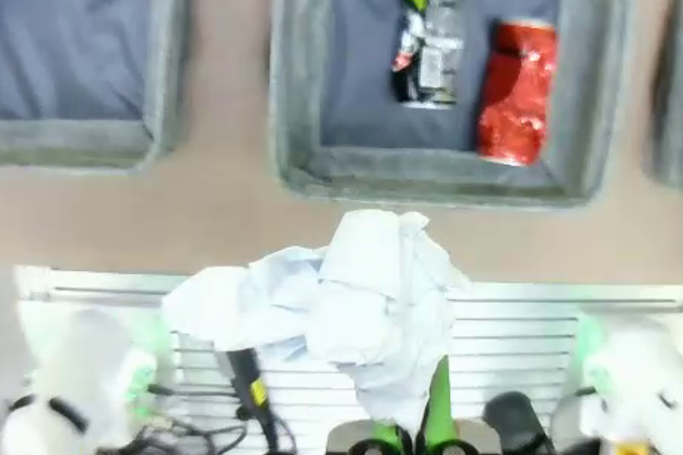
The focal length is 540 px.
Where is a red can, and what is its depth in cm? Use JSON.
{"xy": [522, 64], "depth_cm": 41.9}
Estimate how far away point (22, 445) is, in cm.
45.5
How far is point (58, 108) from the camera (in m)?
0.435
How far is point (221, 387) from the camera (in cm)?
72.2
